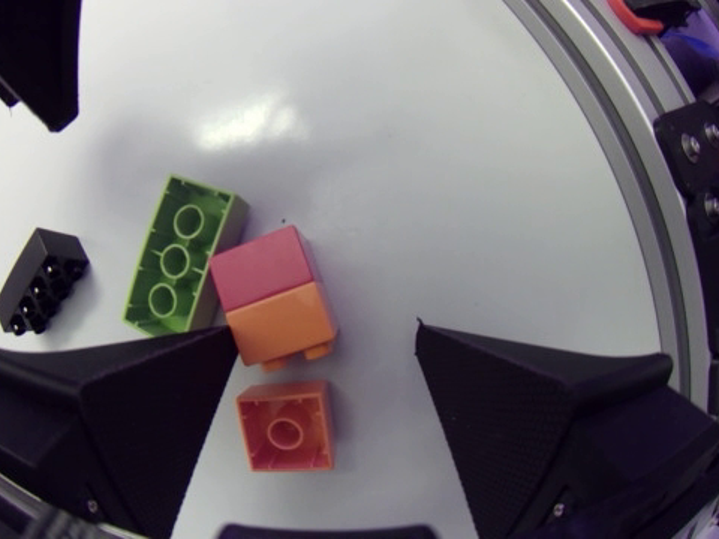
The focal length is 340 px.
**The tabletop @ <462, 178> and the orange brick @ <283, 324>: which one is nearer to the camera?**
the orange brick

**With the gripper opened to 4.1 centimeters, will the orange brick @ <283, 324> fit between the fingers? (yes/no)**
yes

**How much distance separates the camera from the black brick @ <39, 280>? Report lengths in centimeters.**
about 12.1 centimeters

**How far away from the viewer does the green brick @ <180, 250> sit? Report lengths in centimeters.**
about 12.4 centimeters

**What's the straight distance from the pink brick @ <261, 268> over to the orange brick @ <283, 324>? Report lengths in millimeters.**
about 19 millimeters

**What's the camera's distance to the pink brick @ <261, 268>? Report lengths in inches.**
about 4.2 inches

